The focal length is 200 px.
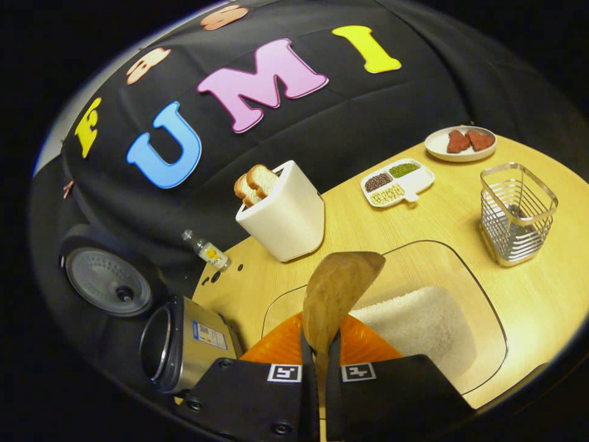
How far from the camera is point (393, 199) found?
14.06 inches

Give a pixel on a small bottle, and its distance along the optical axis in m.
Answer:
[208,250], 0.563 m

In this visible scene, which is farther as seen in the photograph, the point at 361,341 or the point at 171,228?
the point at 171,228

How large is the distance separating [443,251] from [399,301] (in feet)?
0.35

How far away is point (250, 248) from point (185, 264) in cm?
43.2

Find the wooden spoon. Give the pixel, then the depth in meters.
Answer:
(335, 294), 0.093 meters

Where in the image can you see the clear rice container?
[477, 294]

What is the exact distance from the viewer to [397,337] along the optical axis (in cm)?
16.0

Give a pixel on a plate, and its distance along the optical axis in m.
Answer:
(460, 144), 0.324 m

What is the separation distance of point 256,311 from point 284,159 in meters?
0.51

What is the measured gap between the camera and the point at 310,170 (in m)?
0.64

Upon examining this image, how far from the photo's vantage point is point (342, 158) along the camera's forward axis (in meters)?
0.62

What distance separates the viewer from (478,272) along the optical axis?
15.6 cm

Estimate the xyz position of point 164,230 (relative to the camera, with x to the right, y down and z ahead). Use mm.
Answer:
(-559, 41, 711)

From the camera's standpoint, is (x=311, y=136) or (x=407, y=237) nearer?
(x=407, y=237)

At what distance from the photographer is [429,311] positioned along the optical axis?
0.16 m

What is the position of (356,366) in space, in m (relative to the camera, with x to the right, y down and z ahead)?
(0.023, 0.067, 0.057)

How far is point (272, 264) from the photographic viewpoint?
0.47 metres

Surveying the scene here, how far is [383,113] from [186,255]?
1010 mm

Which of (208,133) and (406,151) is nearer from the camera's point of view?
(406,151)

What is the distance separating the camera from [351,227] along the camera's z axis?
395 millimetres
